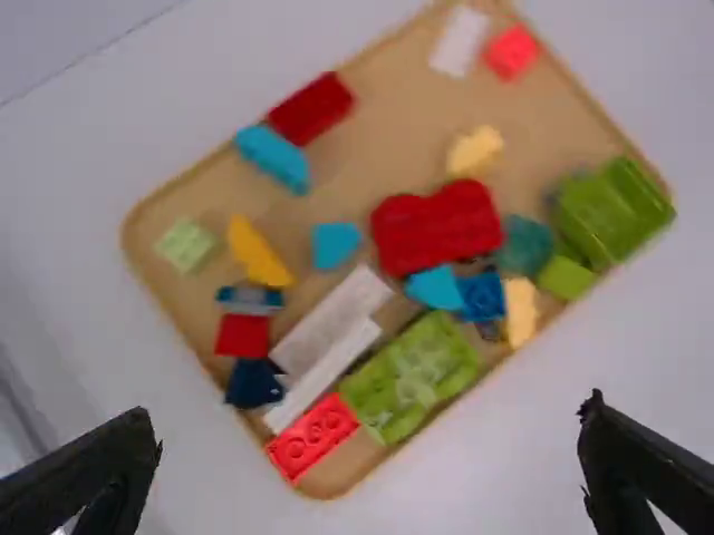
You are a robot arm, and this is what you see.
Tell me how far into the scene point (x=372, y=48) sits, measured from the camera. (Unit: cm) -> 36.4
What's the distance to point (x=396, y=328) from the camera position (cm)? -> 33.4
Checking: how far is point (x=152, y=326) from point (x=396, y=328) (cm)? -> 18.6
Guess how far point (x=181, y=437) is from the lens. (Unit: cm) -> 31.8
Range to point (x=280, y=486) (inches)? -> 12.4
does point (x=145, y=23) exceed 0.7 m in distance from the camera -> no
